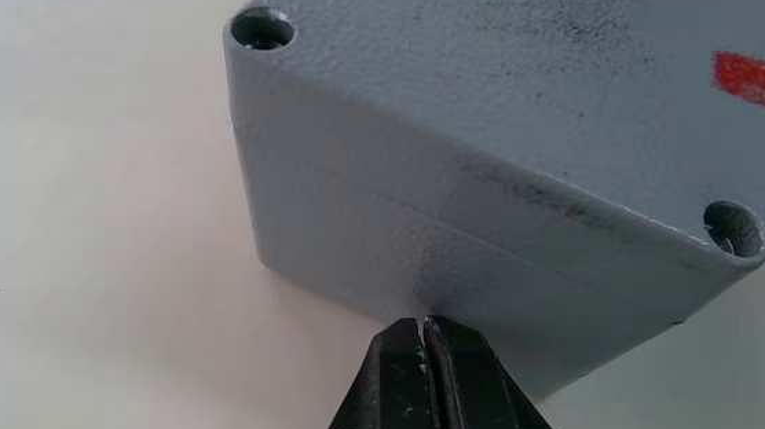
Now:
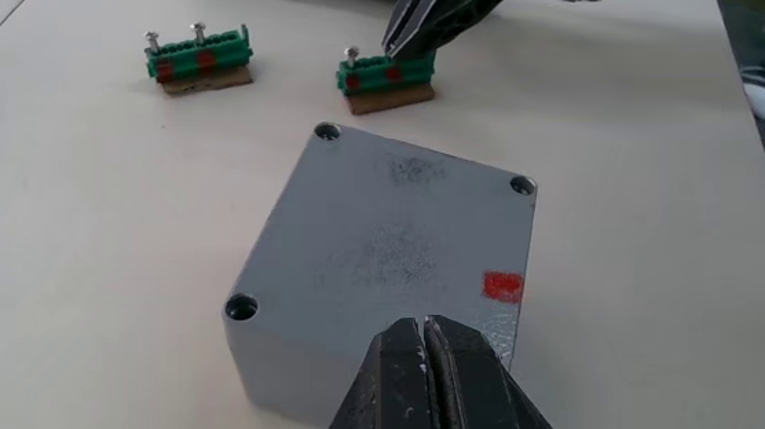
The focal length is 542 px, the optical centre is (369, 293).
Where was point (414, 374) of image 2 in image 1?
on the gripper
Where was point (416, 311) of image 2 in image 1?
[605, 92]
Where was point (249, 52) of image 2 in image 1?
out of view
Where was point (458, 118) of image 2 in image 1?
out of view
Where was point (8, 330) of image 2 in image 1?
out of view
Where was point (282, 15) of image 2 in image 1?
out of view
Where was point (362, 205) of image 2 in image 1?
out of view
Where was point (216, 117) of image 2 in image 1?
out of view
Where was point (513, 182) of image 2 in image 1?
out of view
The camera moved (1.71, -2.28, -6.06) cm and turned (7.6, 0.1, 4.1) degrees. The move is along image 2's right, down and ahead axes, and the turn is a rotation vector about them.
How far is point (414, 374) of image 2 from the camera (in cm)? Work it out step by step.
Same point in image 1: it moves with the camera, so can't triangulate
Estimated depth ≈ 7.3 cm
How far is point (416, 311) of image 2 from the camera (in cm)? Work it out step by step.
Same point in image 1: (605, 92)
Lens distortion: small
Without the rotation = (605, 92) rotated by (-7.6, -0.1, -4.1) degrees = (582, 155)
Parallax in x = 582 − 416 = 166 px
Pixels from centre = 582 − 369 = 213 px
Depth = (focal length × move right − pixels from centre × move ahead) / parallax = (542 × 1.71 − 213 × (-6.06)) / 166 = (926.82 − (-1290.78)) / 166 = 2217.6 / 166 = 13.4 cm
